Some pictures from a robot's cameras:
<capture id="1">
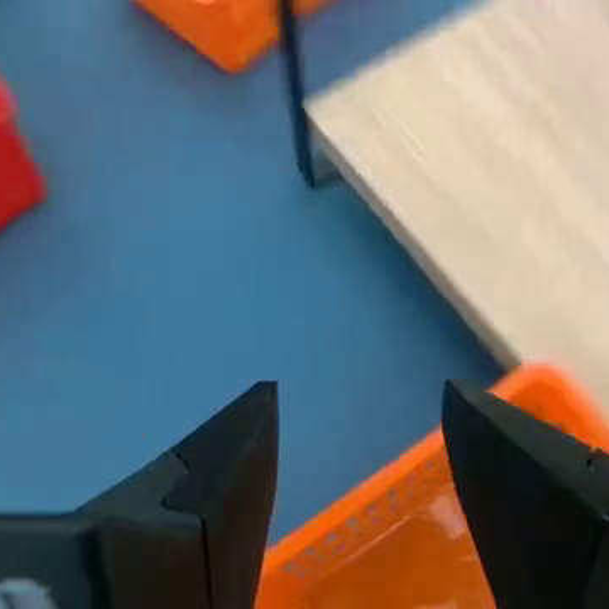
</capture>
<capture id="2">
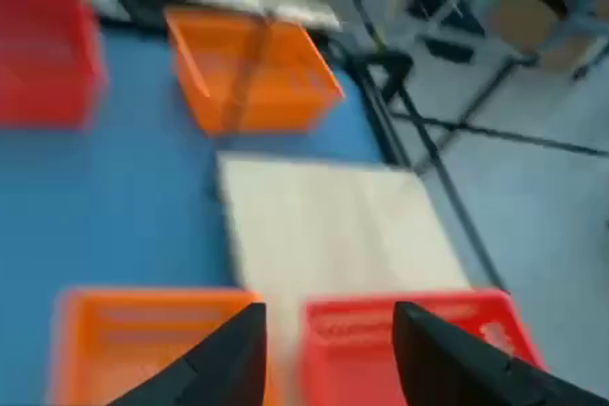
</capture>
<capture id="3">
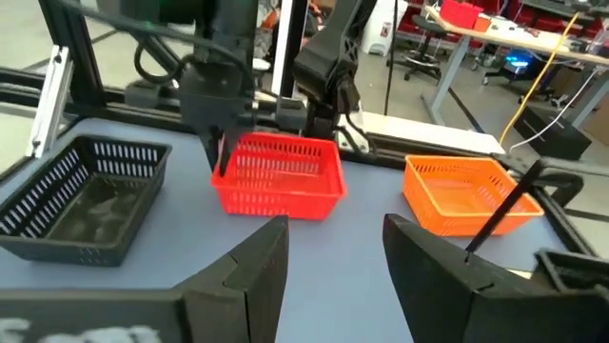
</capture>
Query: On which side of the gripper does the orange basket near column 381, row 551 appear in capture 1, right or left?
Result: Right.
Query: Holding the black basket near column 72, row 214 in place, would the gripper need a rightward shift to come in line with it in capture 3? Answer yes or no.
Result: No.
